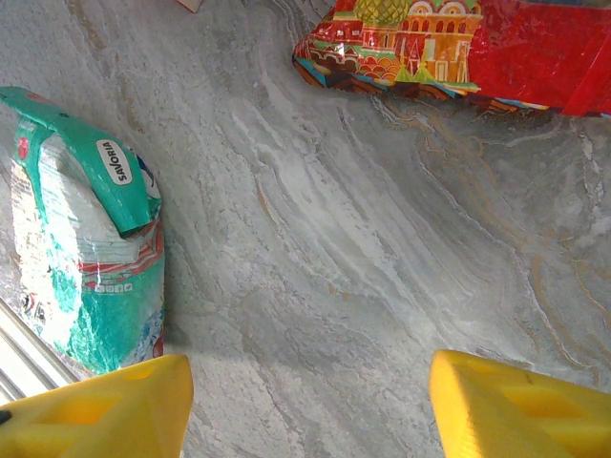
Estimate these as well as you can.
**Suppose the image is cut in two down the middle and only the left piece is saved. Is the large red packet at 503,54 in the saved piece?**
no

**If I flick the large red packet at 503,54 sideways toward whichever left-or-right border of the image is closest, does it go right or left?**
right

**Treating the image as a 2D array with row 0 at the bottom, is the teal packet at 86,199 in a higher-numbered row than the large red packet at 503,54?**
no

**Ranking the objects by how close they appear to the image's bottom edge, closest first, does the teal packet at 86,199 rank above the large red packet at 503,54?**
yes

